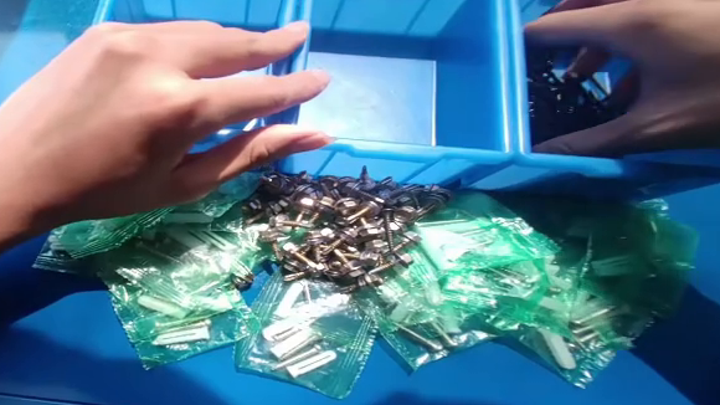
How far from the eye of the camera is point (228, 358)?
0.17 metres

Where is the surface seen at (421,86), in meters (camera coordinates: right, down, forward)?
(0.031, -0.091, 0.278)

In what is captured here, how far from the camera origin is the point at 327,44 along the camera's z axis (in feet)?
0.90

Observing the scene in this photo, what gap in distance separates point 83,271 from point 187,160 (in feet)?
0.32

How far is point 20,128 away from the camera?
105 mm

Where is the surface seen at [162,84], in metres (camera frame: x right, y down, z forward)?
(-0.055, -0.046, 0.106)

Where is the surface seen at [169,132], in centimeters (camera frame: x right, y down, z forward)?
(-5.5, -2.9, 11.1)

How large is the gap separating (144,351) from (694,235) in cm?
28.3

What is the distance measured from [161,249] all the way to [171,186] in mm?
56

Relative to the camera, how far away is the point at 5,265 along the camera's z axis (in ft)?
0.47

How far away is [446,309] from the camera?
209 millimetres

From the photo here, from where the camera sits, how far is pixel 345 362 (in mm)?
185

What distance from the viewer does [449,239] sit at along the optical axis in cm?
21.6

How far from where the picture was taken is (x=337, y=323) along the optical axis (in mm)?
191

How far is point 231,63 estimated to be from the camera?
0.14 meters
